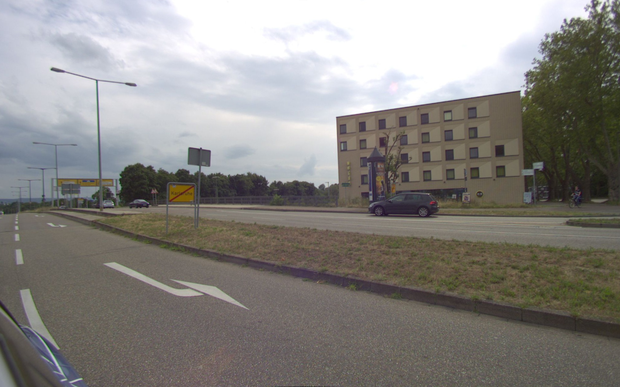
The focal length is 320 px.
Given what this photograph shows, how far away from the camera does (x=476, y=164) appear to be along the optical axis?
44788 millimetres

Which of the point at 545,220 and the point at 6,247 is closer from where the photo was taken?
the point at 6,247

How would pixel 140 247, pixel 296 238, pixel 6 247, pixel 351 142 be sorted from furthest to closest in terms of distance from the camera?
pixel 351 142 → pixel 6 247 → pixel 140 247 → pixel 296 238

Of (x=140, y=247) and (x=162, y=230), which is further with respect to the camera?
(x=162, y=230)

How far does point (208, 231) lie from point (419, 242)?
7.10m

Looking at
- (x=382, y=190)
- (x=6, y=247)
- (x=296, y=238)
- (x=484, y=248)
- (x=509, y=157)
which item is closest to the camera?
(x=484, y=248)

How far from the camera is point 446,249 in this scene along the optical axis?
255 inches

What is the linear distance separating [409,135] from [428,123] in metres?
3.20

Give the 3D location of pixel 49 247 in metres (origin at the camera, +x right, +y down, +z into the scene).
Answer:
(-8.02, 1.67, 10.11)

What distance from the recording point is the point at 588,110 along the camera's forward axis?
33.9 metres

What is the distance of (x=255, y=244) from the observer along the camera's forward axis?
8.42 metres

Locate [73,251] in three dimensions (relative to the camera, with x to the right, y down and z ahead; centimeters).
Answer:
(-663, 164, 921)

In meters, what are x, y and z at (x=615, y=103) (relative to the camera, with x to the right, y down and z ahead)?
(37.51, -10.50, 38.93)

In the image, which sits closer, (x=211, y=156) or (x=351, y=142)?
(x=211, y=156)

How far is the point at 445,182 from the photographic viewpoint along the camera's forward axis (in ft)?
152

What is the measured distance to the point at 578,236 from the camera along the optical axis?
901cm

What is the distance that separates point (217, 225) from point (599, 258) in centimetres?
1060

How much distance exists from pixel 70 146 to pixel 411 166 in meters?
54.7

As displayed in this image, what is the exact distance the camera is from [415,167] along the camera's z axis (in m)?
48.0

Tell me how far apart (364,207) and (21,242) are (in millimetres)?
24171

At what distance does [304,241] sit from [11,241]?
11203 mm

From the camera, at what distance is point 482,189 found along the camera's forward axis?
1751 inches

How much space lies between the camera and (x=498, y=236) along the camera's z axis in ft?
30.3
